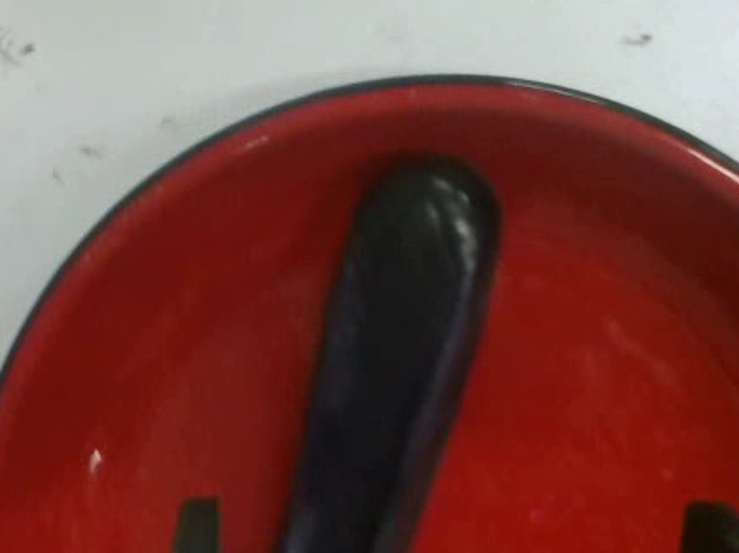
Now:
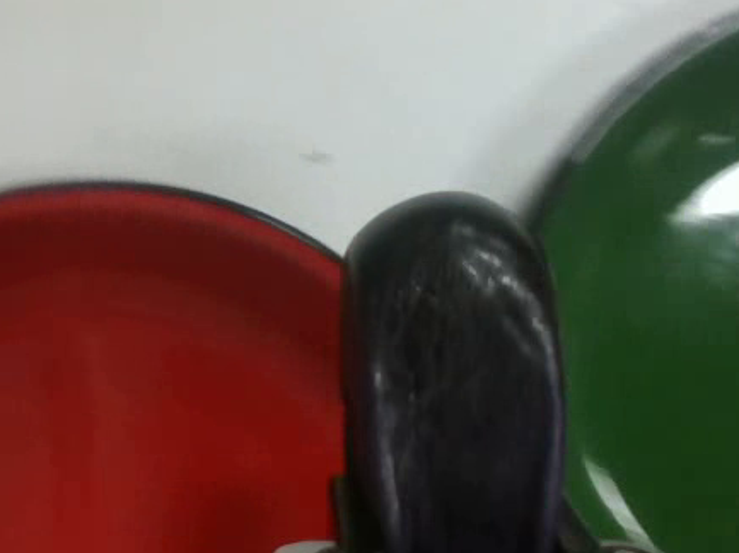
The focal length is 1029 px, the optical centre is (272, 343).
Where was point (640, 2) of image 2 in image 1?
out of view
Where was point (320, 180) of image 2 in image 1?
[649, 68]
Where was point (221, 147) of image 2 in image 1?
[532, 41]
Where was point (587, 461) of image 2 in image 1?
out of view
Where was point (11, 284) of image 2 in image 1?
[318, 201]
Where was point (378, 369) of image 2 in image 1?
moved
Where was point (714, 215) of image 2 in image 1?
out of view
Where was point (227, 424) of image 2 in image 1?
[556, 342]
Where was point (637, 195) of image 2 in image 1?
out of view
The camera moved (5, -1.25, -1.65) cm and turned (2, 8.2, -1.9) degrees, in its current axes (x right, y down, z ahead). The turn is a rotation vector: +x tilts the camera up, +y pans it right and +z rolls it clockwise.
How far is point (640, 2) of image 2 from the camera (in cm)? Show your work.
In image 1: out of view, so can't triangulate
Estimated depth ≈ 32.2 cm
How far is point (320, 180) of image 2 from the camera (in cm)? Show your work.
In image 1: (649, 68)
Lens distortion: small
With the camera's turn undone = (649, 68) rotated by (-2, -8.2, 1.9) degrees = (495, 126)
Parallax in x = 495 - 320 = 175 px
Pixels from centre = 495 - 272 = 223 px
Depth = (focal length · move right - pixels from centre · move ahead) / parallax = (1029 · 5 - 223 · (-1.65)) / 175 = (5145 - (-367.95)) / 175 = 5512.95 / 175 = 31.5 cm
